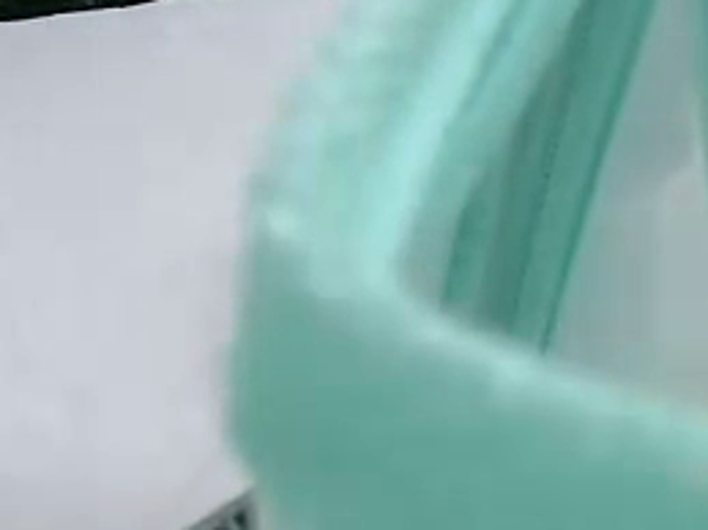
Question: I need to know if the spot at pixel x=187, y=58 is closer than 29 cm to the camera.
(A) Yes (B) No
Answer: (B) No

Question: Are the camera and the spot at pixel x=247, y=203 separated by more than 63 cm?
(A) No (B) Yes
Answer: (A) No

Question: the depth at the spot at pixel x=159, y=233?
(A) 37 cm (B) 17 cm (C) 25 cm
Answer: (A) 37 cm

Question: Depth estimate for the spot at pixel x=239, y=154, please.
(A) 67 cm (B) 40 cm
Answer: (B) 40 cm

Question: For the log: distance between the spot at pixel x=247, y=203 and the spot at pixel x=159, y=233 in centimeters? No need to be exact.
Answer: 3 cm

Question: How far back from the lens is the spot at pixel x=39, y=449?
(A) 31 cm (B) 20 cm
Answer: (A) 31 cm

